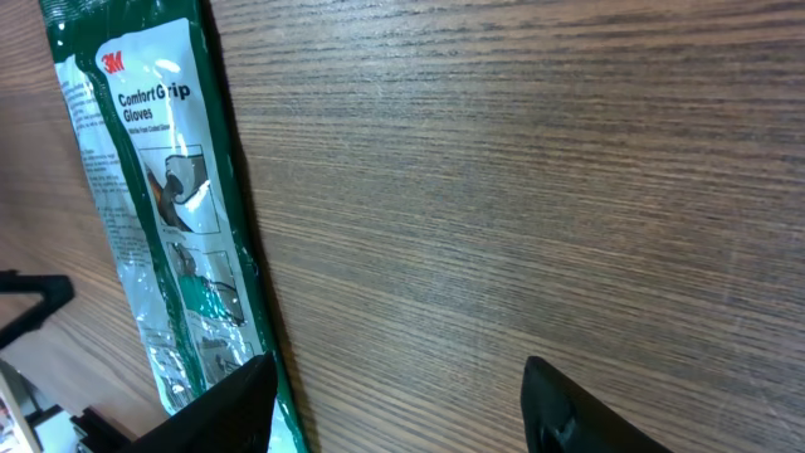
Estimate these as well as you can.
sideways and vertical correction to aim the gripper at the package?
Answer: 12.1 cm to the left, 6.8 cm up
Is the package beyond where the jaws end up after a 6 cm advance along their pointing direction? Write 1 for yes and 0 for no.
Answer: 1
